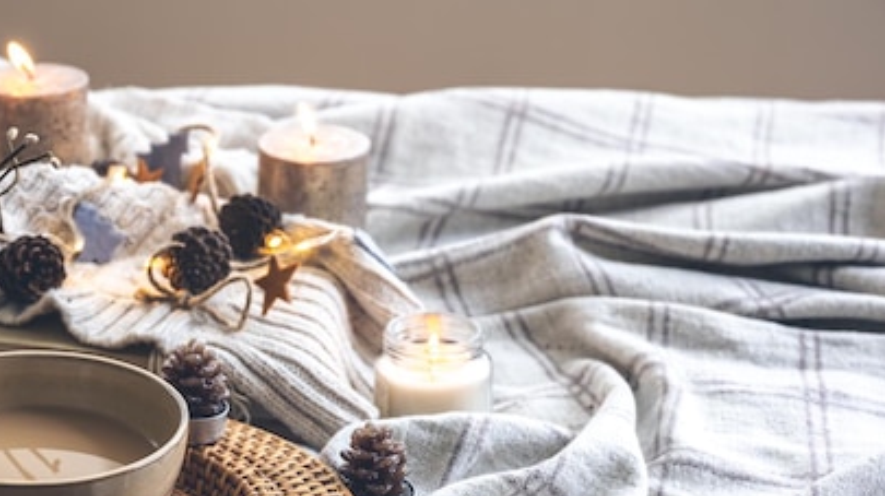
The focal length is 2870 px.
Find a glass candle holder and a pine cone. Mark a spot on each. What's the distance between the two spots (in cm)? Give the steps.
Glass candle holder: pixel (431, 365), depth ≈ 152.9 cm
Pine cone: pixel (374, 466), depth ≈ 140.0 cm
Difference across the image ≈ 6.2 cm
Depth difference = 152.9 - 140.0 = 12.9 cm
Distance = √(difference across the image² + depth difference²) = √(6.2² + 12.9²) = 14.3 cm
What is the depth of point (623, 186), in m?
1.789
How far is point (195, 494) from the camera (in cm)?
140.3
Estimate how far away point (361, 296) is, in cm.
163.6
